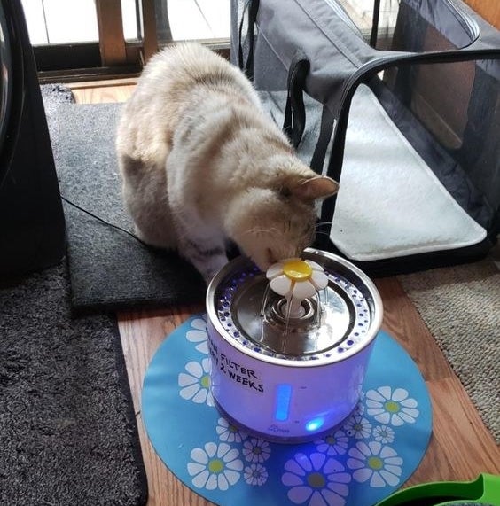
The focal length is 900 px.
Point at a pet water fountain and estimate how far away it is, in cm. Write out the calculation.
Location: (290, 344)
Edge pixels: (260, 436), (322, 252)
Apparent size = √((322 - 260)² + (436 - 252)²) = 194 px
True size ≈ 20.6 cm
Distance = focal length · true size / apparent size = 900 · 20.6 / 194 = 95.6 cm
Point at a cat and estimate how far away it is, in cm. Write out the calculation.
Location: (212, 165)
Edge pixels: (144, 67), (279, 259)
Apparent size = √((279 - 144)² + (259 - 67)²) = 235 px
True size ≈ 28.0 cm
Distance = focal length · true size / apparent size = 900 · 28.0 / 235 = 107.2 cm
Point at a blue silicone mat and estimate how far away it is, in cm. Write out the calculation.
Location: (285, 466)
Edge pixels: (144, 421), (426, 445)
Apparent size = √((426 - 144)² + (445 - 421)²) = 283 px
True size ≈ 31.1 cm
Distance = focal length · true size / apparent size = 900 · 31.1 / 283 = 98.9 cm
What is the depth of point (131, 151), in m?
1.18
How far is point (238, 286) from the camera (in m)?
1.01
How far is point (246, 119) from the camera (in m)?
1.07
